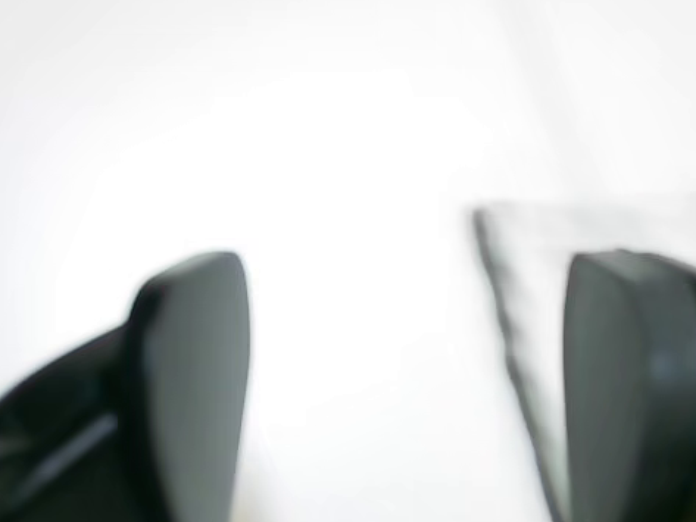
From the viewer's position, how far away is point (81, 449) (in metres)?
0.08

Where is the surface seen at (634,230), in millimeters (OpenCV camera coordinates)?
(100, -11, 274)

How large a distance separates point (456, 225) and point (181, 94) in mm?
86

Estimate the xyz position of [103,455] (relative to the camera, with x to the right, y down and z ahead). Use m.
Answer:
(-0.024, 0.020, 0.081)

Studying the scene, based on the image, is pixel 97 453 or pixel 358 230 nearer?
pixel 97 453

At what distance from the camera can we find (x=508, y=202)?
0.26m

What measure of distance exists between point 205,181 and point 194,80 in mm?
29

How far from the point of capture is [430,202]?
9.61 inches

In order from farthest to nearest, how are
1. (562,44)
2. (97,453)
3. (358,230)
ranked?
(562,44) → (358,230) → (97,453)

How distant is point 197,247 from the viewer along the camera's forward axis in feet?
0.69

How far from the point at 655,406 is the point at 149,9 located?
0.19 meters

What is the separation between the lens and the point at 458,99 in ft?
0.85

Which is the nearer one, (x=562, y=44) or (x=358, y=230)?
(x=358, y=230)

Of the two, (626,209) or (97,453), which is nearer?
(97,453)

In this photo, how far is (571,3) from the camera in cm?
29.3

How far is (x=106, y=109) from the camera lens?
0.699 ft

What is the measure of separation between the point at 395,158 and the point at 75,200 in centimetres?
9.1

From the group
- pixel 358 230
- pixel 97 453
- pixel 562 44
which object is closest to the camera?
pixel 97 453

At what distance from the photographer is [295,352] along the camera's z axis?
212 millimetres

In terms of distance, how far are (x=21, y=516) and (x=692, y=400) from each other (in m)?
0.06

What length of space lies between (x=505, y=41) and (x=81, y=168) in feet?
0.48

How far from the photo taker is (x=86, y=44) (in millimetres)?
216

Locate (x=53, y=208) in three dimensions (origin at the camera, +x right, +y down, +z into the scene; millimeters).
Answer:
(-70, -12, 200)
